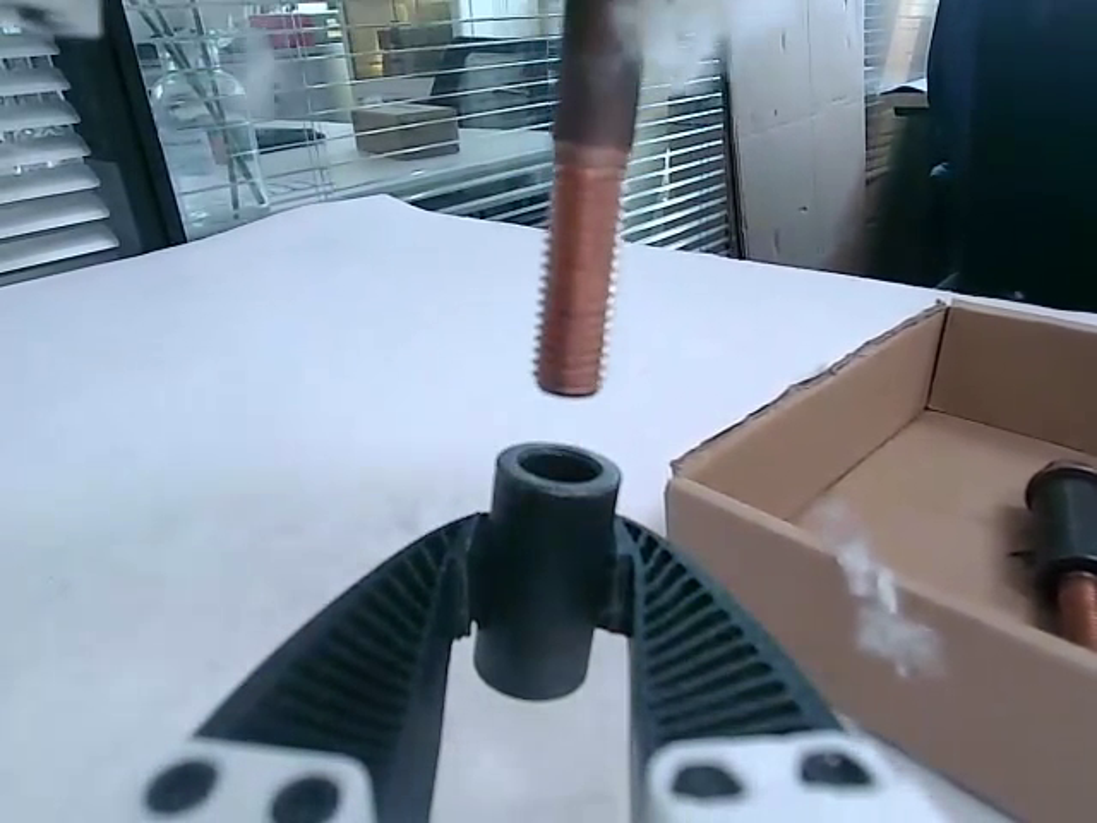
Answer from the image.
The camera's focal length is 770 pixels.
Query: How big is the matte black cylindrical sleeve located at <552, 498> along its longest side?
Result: 3.9cm.
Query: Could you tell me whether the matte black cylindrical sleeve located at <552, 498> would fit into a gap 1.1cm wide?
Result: No.
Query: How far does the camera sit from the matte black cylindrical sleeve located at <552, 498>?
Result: 10.9cm.
